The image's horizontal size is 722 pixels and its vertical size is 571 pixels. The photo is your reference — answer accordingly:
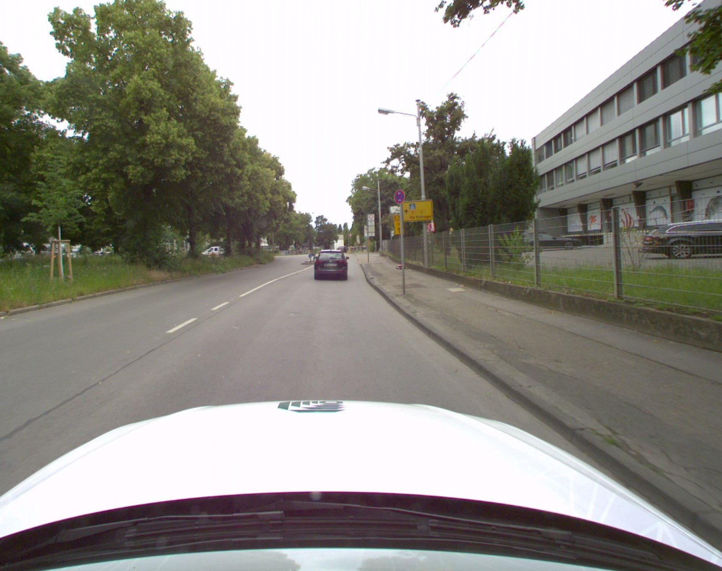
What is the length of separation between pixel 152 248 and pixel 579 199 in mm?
38049

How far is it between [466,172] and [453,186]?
1.00 m

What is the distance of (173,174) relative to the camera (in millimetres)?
16768

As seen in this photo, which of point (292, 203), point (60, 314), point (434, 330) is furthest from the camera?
point (292, 203)

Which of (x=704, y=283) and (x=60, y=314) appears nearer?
(x=704, y=283)

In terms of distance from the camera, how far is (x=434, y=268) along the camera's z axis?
19.1m

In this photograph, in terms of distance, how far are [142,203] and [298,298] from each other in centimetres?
1268

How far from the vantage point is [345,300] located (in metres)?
12.5

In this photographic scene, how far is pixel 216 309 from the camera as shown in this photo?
1010 centimetres

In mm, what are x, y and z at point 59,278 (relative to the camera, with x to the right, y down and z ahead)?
(-11718, -213, 14055)

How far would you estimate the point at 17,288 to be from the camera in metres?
9.65

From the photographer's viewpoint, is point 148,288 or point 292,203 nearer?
point 148,288

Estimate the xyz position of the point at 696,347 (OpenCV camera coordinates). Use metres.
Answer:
(4.07, 0.72, 5.66)

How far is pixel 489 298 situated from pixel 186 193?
68.9ft

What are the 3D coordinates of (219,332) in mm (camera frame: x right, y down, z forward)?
(-2627, 862, 7138)

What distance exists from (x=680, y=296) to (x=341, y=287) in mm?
11935

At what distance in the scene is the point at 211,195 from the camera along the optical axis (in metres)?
28.4

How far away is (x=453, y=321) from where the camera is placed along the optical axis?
319 inches

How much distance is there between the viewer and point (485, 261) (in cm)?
1274

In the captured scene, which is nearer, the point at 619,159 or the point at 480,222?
the point at 480,222

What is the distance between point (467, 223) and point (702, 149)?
16.7m

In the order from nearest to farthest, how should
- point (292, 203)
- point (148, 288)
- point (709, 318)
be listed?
point (709, 318), point (148, 288), point (292, 203)

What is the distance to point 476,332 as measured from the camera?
23.0ft
